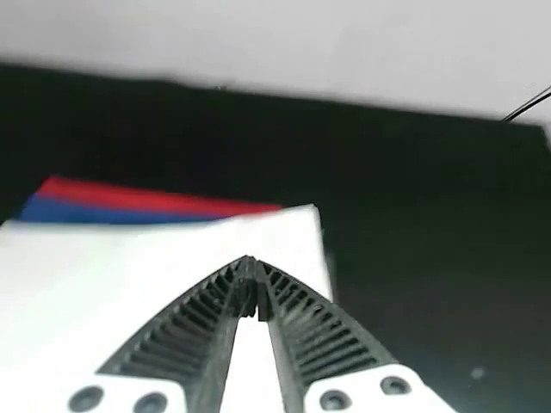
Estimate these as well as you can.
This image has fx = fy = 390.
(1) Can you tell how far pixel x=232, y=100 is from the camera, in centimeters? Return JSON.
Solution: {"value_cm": 33.6}
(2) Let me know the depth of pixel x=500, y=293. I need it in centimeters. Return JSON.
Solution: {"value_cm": 32.7}
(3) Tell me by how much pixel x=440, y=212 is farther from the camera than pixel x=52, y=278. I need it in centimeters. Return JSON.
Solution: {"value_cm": 10.3}
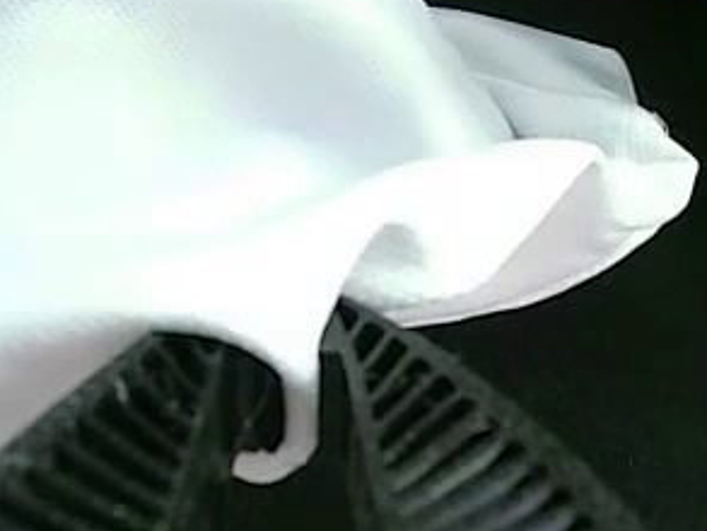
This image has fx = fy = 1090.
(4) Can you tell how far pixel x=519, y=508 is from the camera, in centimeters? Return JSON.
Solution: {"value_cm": 9.7}
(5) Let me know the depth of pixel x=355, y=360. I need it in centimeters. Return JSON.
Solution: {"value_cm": 11.8}
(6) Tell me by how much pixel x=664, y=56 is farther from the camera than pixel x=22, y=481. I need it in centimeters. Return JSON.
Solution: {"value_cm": 16.7}
